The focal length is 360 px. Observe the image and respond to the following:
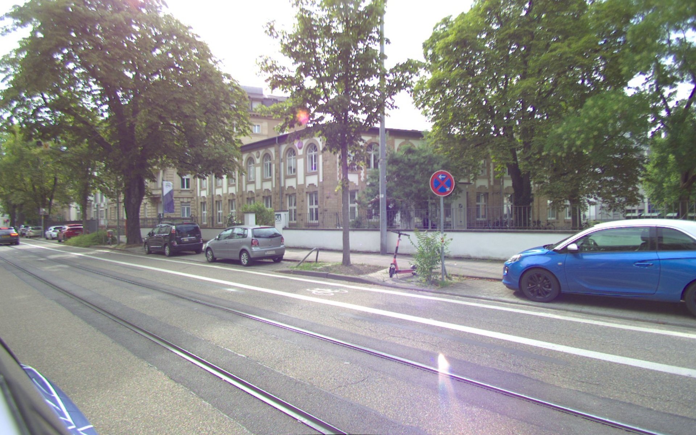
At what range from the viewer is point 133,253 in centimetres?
2055

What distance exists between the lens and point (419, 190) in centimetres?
2008

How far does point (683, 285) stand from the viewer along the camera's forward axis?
5395 millimetres

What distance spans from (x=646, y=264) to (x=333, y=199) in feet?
67.3

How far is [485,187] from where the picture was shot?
98.5 feet

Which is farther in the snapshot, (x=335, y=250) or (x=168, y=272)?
(x=335, y=250)

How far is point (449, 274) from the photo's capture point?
30.2 feet

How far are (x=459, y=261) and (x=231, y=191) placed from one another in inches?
1040

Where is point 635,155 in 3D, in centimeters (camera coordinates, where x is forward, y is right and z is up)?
(1750, 1417, 285)

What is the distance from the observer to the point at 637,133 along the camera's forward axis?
14.0 m

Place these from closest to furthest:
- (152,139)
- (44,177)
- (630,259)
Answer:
(630,259)
(152,139)
(44,177)

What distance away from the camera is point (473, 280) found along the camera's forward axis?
8994 mm

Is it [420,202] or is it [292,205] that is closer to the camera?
[420,202]

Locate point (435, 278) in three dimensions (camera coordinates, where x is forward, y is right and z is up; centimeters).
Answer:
(882, 228, -148)

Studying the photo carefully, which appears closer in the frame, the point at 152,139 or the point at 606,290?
the point at 606,290

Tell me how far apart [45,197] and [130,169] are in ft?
99.4

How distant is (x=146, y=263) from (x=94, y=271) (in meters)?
2.57

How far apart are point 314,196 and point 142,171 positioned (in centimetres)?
1127

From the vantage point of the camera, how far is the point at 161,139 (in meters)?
19.6

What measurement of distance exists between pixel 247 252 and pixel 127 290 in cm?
493

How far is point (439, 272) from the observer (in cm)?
1003

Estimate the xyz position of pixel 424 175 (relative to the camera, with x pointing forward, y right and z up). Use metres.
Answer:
(19.94, 4.50, 2.17)

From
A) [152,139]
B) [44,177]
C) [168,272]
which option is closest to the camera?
[168,272]
